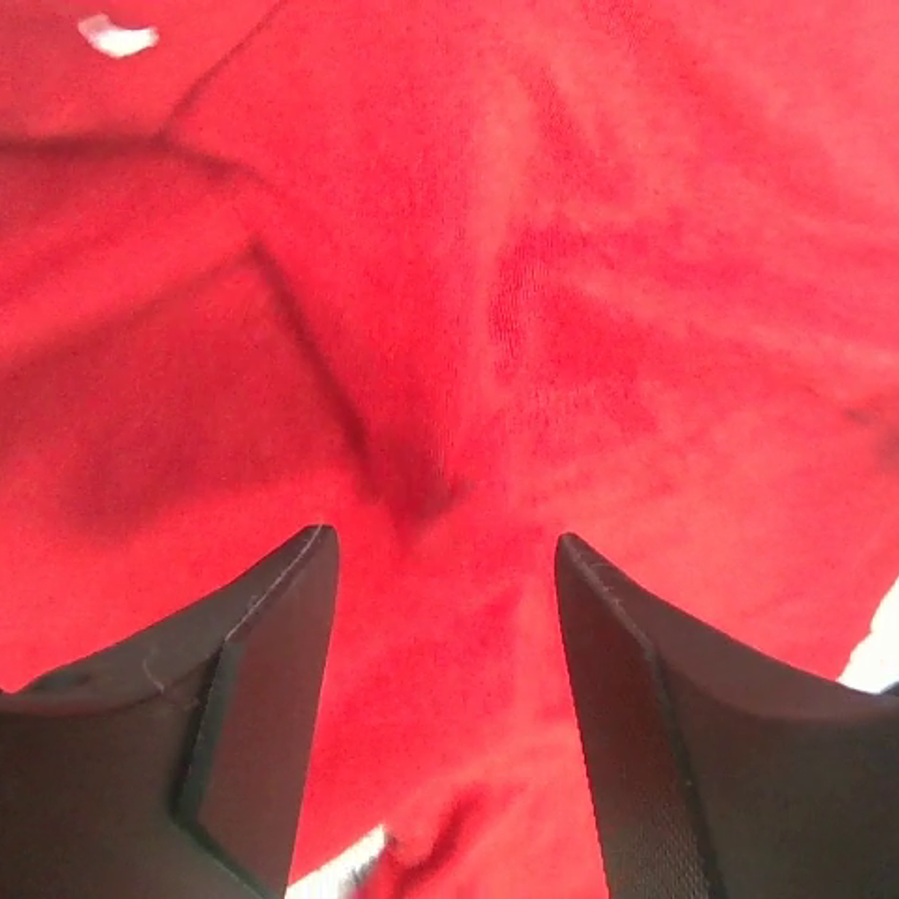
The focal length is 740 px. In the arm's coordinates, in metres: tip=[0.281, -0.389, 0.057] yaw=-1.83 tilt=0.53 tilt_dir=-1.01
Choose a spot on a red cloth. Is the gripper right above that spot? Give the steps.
Red cloth: pixel (454, 281)
Where the gripper would land: (383, 459)
Gap right in the image ≈ 0.018 m
Gap up in the image ≈ 0.042 m
Image right, in the arm's axes = (cos(yaw), sin(yaw)) = (cos(-1.83), sin(-1.83)) = (-0.256, -0.967)
Image up, in the arm's axes = (-sin(yaw), cos(yaw)) = (0.967, -0.256)
Move = gap right × image right + gap up × image up = 0.018 × (-0.256, -0.967) + 0.042 × (0.967, -0.256) = (0.036, -0.028) m
New position = tip + move = (0.281, -0.389) + (0.036, -0.028) = (0.317, -0.417) m
Distance to move = √(0.036² + (-0.028)²) = 0.046 m
Lined up (within 0.02 m)? 0.046 ≥ 0.02, so no
